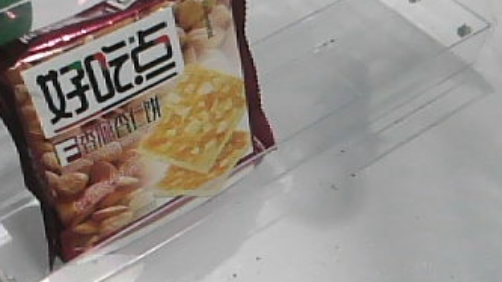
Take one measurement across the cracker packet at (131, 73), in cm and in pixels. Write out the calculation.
Actual span ≈ 11.8 cm
Edges: (101, 3), (187, 202)
Span in the image = √((187 − 101)² + (202 − 3)²) = 217 px
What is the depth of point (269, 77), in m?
0.499
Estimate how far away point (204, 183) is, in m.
0.418
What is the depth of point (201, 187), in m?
0.418
